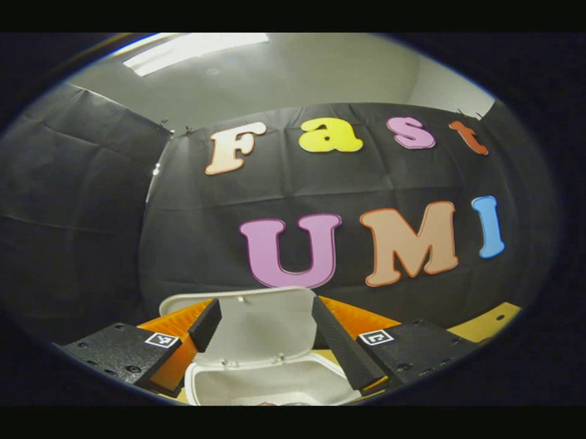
From the lens, pixel (282, 160) is about 64 cm away.
Between the raised lid at (263, 323) and pixel (144, 300), the nearer to the camera turns out to be the raised lid at (263, 323).
The Euclidean distance from pixel (350, 175) to the raised lid at (263, 323) measures 52 cm.
Pixel (350, 175) appears at a camera distance of 58 cm.
